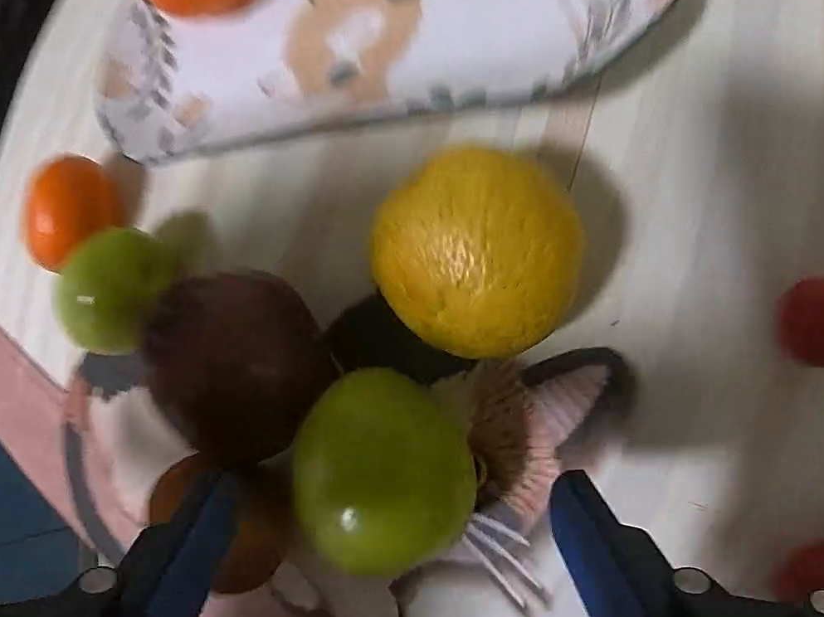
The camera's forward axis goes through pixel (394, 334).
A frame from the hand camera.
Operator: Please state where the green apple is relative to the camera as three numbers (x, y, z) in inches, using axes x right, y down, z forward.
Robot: (-0.1, 1.3, 5.1)
